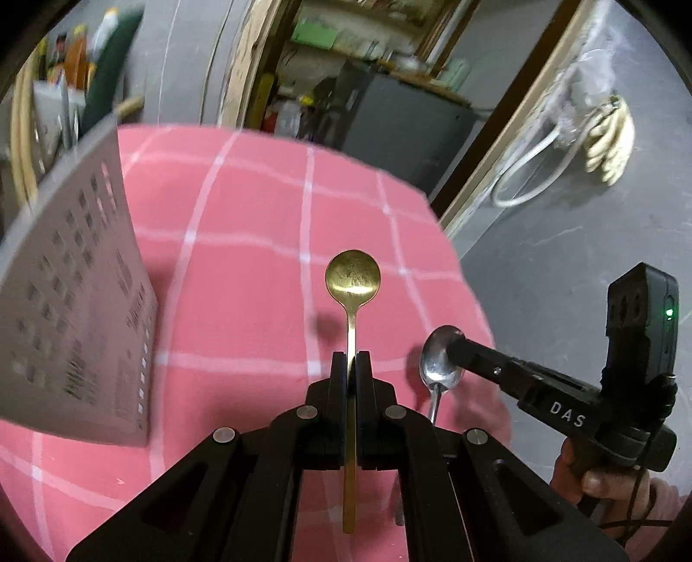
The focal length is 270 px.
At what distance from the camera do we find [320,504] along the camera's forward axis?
120mm

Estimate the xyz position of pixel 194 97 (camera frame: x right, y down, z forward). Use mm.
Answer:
(-325, -411, 378)

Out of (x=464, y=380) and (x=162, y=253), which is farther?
(x=464, y=380)

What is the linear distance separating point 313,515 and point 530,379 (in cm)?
14.5

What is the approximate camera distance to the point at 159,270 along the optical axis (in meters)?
0.162

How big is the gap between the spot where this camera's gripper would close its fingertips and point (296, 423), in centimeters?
6.0

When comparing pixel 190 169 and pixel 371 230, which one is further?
pixel 371 230

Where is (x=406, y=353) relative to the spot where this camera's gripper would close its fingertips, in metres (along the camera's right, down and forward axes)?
(0.047, 0.015, 0.075)

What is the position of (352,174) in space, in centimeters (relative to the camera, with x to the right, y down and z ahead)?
(0.6, -16.0, 33.6)

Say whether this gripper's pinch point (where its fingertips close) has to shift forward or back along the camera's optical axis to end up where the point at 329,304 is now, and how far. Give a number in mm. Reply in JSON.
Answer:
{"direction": "forward", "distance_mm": 79}

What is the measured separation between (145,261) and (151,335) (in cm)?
6.6

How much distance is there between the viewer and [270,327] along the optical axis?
0.179m

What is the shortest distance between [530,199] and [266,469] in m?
0.846

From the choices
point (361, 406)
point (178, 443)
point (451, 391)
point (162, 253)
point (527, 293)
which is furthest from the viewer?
point (527, 293)

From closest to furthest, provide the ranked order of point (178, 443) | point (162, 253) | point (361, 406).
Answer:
point (361, 406) < point (178, 443) < point (162, 253)

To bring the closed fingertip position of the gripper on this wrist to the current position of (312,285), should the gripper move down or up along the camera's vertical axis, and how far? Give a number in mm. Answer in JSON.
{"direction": "up", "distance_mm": 40}

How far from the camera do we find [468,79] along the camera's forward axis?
0.869m

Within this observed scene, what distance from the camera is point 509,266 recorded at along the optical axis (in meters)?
0.687

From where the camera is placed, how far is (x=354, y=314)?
0.130 metres

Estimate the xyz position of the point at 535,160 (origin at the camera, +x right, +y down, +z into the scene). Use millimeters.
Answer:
(537, -376, 551)

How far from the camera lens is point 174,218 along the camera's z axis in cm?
18.4

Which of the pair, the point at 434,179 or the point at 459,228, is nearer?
the point at 459,228

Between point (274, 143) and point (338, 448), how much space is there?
34.7 cm

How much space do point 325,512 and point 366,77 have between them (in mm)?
1058

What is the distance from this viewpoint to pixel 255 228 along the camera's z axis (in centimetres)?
21.7

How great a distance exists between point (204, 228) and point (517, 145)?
2.513 ft

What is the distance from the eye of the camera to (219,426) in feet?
0.421
